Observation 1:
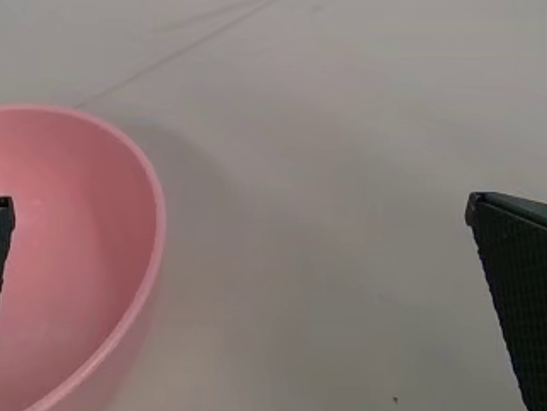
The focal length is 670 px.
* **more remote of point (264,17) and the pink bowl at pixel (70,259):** Point (264,17).
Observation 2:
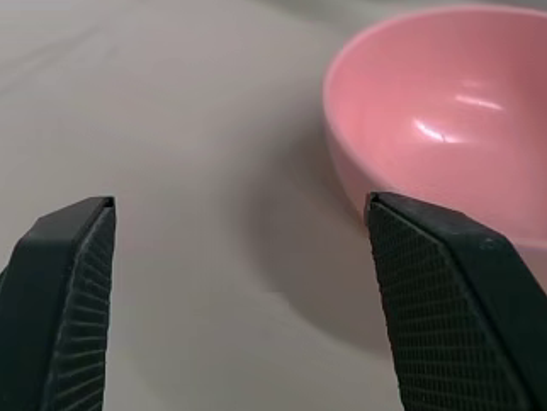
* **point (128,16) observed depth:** 365 mm.
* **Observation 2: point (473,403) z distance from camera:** 71 mm.
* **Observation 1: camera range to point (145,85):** 325 mm.
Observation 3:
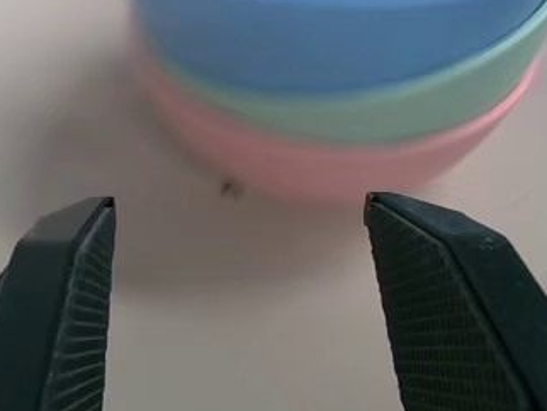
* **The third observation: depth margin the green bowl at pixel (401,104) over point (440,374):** 97 mm.
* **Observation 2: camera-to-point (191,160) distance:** 281 mm.
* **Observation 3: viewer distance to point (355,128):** 178 mm.
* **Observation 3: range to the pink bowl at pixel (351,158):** 185 mm.
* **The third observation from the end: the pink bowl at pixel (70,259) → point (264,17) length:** 184 mm.
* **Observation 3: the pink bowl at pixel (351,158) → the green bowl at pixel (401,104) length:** 20 mm.
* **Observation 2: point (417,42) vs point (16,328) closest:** Point (16,328).
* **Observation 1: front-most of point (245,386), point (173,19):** Point (245,386).
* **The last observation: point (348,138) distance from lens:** 180 mm.
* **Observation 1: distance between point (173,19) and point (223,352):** 210 mm.
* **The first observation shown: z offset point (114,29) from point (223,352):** 138 mm.
